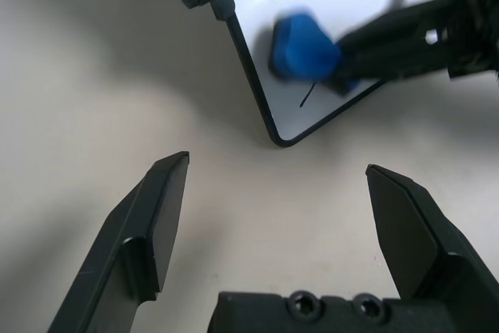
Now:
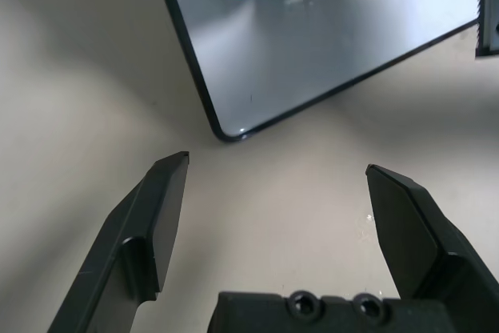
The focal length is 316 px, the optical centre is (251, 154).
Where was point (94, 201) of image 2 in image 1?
[136, 171]
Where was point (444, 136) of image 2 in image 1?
[464, 128]
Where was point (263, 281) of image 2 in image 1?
[284, 252]
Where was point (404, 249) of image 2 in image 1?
on the gripper
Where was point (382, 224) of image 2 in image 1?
on the gripper
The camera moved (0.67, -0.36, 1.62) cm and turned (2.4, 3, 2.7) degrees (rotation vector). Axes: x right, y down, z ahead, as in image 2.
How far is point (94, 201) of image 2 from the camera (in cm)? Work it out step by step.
Same point in image 1: (136, 171)
Lens distortion: small
Without the rotation = (136, 171) rotated by (-2.4, -3, -2.7) degrees = (118, 191)
Disparity in x = 118 - 94 = 24 px
Pixels from centre = 118 - 251 = -133 px
Depth = (focal length * move right - pixels from centre * move ahead) / disparity = (316 * 0.67 - (-133) * 1.62) / 24 = (211.72 - (-215.46)) / 24 = 427.18 / 24 = 17.8 cm
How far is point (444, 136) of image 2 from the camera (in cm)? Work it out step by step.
Same point in image 1: (464, 128)
Lens distortion: small
Without the rotation = (464, 128) rotated by (-2.4, -3, -2.7) degrees = (439, 133)
Disparity in x = 439 - 444 = -5 px, too small to triangulate
Estimated depth ≈ 22.9 cm
